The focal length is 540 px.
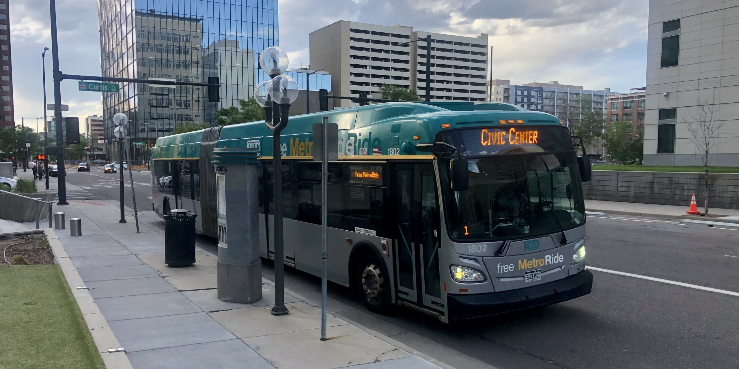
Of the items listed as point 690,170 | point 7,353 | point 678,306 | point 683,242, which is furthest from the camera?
point 690,170

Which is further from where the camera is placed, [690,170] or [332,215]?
[690,170]

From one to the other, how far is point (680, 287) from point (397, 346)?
5641mm

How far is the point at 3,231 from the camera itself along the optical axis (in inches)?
597

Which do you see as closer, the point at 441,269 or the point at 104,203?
the point at 441,269

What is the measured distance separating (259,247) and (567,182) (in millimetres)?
4868

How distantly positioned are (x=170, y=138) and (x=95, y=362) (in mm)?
13141

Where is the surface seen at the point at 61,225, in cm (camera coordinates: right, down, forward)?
(-913, 120, 1605)

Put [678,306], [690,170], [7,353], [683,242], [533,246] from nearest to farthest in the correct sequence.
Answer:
[7,353]
[533,246]
[678,306]
[683,242]
[690,170]

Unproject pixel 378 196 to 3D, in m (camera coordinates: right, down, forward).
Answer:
(0.13, 0.16, 7.62)

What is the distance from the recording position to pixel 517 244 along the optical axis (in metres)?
6.59

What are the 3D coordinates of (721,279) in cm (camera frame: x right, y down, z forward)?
(621, 167, 955)

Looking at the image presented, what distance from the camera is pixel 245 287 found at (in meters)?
8.12

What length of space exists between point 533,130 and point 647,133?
3134 centimetres

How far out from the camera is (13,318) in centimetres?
675

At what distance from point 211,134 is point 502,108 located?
8.12 m

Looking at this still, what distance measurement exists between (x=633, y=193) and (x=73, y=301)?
22361 mm

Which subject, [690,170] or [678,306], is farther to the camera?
[690,170]

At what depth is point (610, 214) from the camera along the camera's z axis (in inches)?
818

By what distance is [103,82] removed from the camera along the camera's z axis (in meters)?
22.4

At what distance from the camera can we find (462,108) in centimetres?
772

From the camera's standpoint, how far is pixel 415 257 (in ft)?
23.0

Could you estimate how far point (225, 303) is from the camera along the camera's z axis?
807cm
